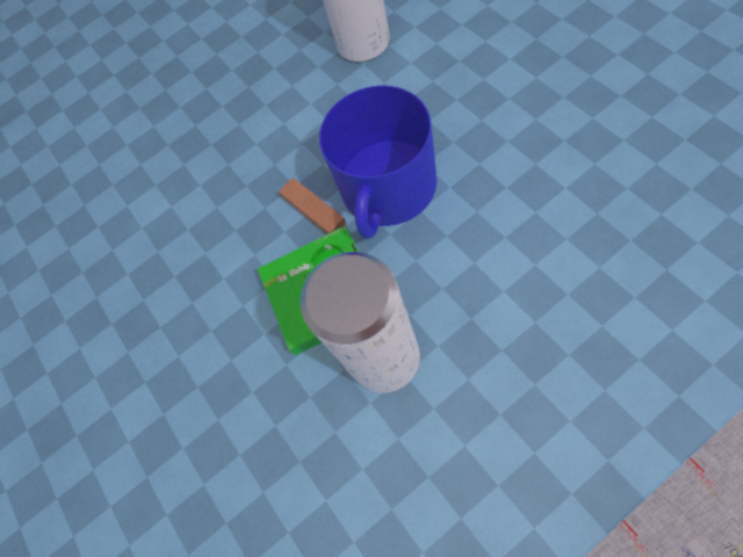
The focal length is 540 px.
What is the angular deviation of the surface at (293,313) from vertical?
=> 90°.
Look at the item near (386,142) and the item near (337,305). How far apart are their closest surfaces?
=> 60 mm.
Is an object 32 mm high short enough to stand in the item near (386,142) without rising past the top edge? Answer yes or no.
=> Yes.
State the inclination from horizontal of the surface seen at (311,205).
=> 0°.
